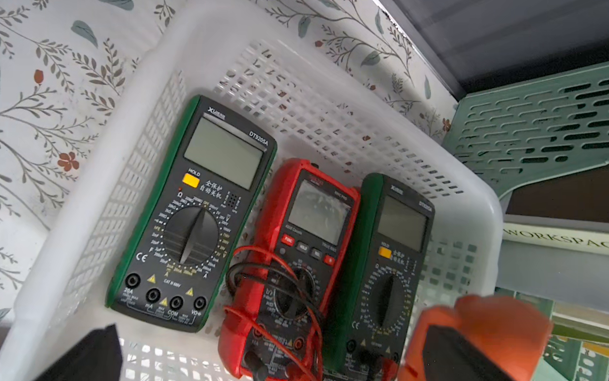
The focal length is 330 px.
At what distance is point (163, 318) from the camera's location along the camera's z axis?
24.8 centimetres

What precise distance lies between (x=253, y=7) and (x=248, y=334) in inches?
8.76

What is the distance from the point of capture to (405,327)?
329 millimetres

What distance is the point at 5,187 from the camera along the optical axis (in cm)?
21.3

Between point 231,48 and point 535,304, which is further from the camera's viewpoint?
point 535,304

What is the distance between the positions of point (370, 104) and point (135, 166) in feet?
0.575

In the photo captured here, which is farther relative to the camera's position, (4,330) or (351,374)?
(351,374)

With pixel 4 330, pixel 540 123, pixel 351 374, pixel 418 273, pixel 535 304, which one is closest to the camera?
pixel 4 330

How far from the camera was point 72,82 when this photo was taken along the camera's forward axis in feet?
0.757

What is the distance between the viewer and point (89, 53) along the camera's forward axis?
0.773 feet

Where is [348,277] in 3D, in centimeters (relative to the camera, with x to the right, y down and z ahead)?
(3.6, 7.1, 30.4)

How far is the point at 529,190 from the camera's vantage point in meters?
0.353

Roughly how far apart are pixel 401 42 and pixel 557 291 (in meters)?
0.296

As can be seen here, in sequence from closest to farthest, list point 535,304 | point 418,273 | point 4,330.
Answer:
point 4,330
point 418,273
point 535,304

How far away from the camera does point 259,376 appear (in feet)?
0.805

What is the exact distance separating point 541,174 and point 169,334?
1.234ft

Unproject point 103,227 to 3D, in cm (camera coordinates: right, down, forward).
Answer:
(-12.2, 2.1, 18.6)

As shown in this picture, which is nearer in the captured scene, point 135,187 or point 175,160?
point 135,187

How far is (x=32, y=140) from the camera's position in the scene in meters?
0.219

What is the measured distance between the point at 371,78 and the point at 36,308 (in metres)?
0.374

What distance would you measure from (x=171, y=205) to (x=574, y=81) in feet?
1.404

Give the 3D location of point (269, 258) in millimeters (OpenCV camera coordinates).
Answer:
(-30, 50, 266)

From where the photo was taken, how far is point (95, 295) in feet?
0.792
